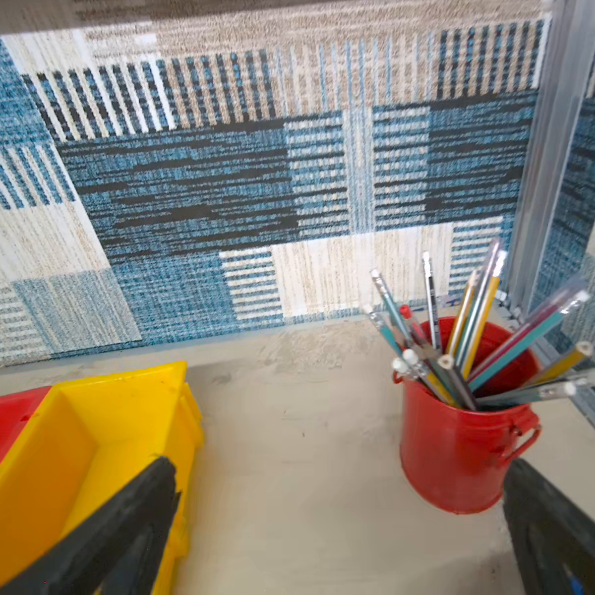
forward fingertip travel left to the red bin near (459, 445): 0.096 metres
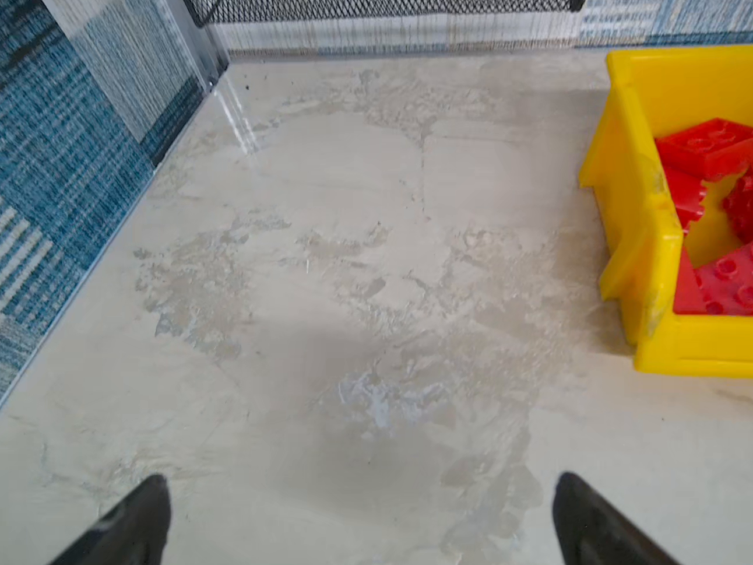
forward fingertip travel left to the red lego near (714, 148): 0.172 metres
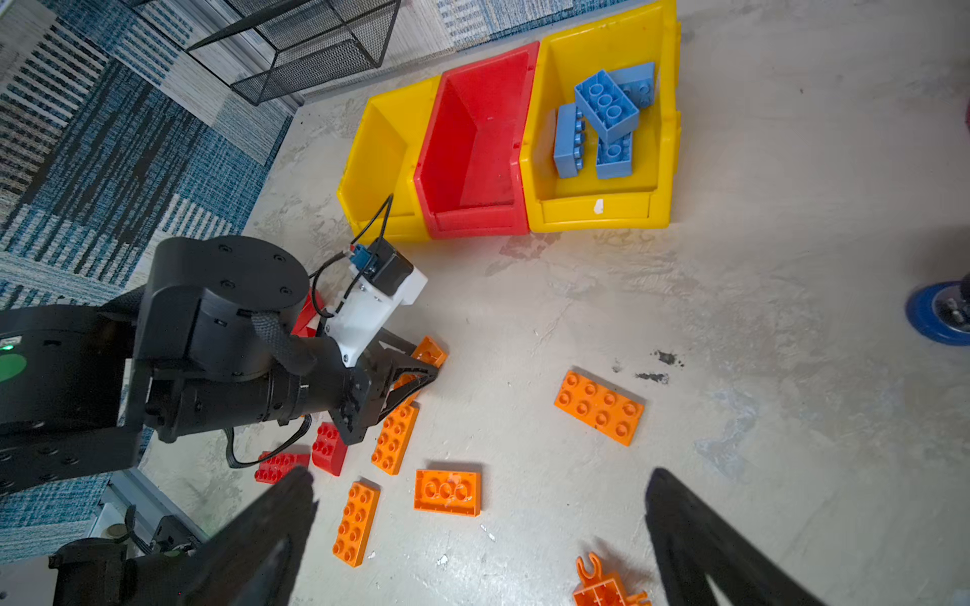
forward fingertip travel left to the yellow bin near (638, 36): 0.317 metres
